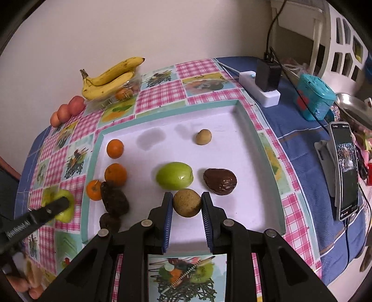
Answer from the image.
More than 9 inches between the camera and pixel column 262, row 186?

Nope.

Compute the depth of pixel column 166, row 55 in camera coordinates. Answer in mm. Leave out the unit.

390

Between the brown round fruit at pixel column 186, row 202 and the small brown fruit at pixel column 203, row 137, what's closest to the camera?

brown round fruit

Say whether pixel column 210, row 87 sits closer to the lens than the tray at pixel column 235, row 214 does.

Nope.

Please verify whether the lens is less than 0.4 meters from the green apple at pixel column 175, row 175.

Yep.

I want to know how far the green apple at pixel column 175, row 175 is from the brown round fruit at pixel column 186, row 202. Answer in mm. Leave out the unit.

71

